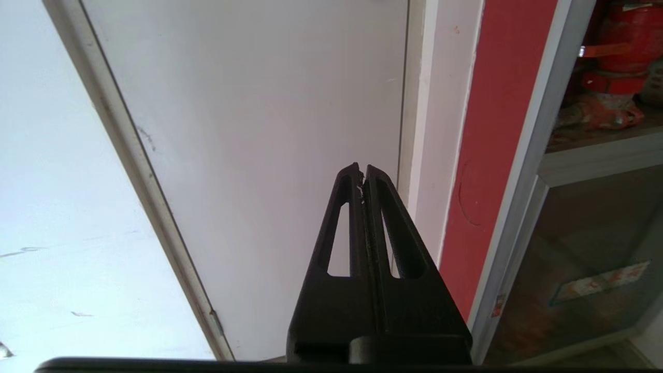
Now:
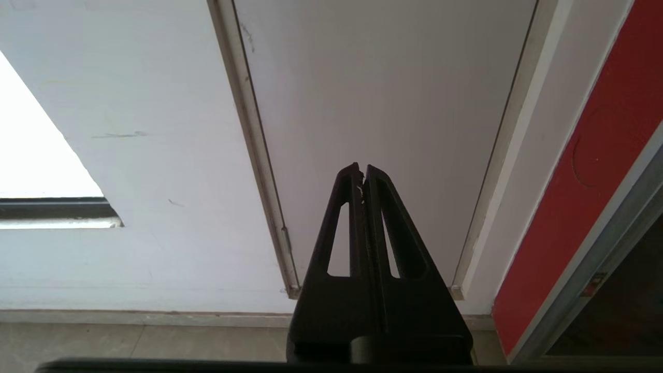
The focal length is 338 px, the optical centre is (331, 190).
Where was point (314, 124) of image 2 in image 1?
[228, 207]
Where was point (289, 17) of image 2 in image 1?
[187, 116]
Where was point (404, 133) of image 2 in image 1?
[316, 201]
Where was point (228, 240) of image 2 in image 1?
[151, 338]
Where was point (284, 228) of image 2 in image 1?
[212, 311]
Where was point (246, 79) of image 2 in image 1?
[150, 175]
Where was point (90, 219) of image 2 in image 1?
out of view
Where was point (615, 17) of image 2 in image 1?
[462, 93]
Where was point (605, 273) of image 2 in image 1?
[504, 294]
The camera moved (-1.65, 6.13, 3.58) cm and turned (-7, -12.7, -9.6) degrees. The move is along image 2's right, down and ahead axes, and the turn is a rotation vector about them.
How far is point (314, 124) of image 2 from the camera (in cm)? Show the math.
Match in image 1: (228, 207)
Lens distortion: small
Corrected for the turn = (228, 207) rotated by (7, 12.7, 9.6) degrees = (307, 155)
Disparity in y = 155 − 124 = 31 px
Pixels from centre = 155 − 190 = -35 px
Depth = (focal length × move down − pixels from centre × move ahead) / disparity = (338 × 6.13 − (-35) × 3.58) / 31 = (2071.94 − (-125.3)) / 31 = 2197.24 / 31 = 70.9 cm
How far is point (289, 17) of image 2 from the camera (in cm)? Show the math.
Match in image 1: (187, 116)
Lens distortion: small
Corrected for the turn = (187, 116) rotated by (7, 12.7, 9.6) degrees = (282, 61)
Disparity in y = 61 − 17 = 44 px
Pixels from centre = 61 − 190 = -129 px
Depth = (focal length × move down − pixels from centre × move ahead) / disparity = (338 × 6.13 − (-129) × 3.58) / 44 = (2071.94 − (-461.82)) / 44 = 2533.76 / 44 = 57.6 cm
